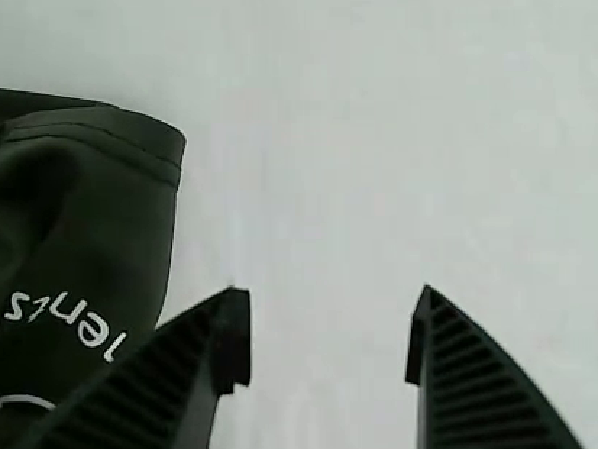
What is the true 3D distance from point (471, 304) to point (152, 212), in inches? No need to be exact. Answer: 5 inches.
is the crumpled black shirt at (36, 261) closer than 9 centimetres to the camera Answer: Nope.
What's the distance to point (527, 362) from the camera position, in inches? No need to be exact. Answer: 10 inches.
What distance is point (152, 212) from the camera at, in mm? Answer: 227 millimetres.
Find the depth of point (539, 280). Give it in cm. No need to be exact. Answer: 24 centimetres.
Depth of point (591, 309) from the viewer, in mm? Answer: 239 millimetres.
